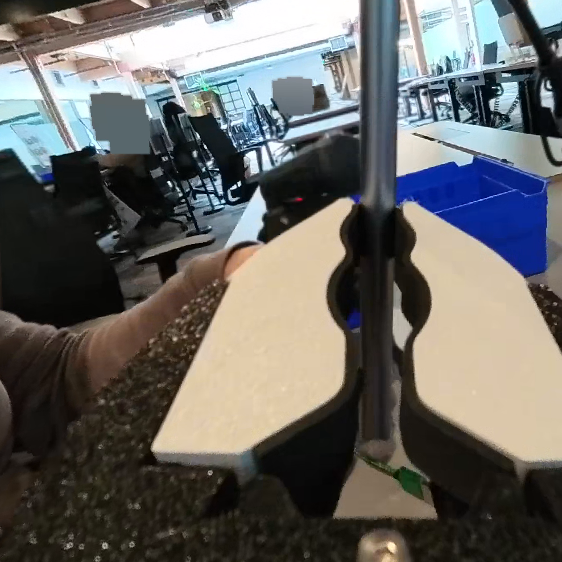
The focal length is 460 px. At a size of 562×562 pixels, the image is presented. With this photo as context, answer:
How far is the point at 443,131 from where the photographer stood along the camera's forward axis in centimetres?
148.5

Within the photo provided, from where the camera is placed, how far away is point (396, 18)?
0.324 feet

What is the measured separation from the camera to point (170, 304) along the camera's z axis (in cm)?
40.6

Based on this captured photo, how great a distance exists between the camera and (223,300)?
3.76 inches
